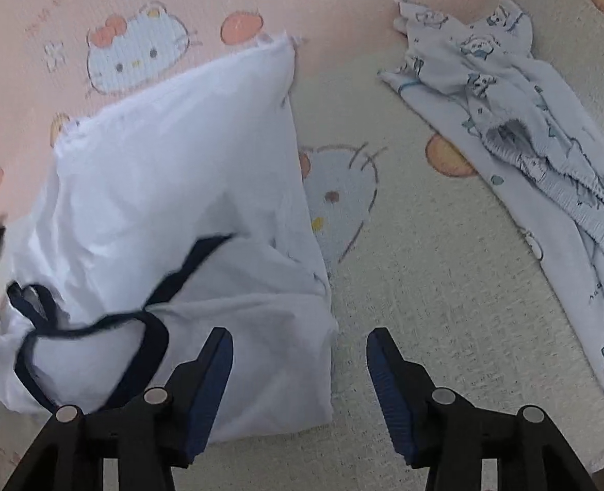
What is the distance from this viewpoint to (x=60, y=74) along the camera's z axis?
409mm

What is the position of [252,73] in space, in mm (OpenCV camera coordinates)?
(-65, -226, 372)

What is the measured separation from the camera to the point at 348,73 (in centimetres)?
32.2

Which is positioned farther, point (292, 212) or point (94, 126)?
point (94, 126)

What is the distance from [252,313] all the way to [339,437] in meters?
0.098

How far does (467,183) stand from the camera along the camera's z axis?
22.1cm

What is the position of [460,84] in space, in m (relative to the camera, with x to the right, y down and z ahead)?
(0.158, -0.160, 0.259)

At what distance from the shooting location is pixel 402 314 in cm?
19.3

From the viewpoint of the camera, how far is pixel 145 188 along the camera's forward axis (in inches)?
12.52

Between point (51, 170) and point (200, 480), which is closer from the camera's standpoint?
point (200, 480)

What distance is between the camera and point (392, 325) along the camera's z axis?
0.192m

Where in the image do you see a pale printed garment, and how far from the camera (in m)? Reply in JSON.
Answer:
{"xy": [560, 181], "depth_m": 0.189}

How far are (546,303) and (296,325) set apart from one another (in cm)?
17.0

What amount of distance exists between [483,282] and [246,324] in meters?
0.160

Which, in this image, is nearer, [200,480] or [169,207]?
[200,480]

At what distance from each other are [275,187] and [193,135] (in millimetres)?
150

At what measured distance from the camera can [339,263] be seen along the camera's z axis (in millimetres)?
219

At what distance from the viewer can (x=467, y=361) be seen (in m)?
0.167
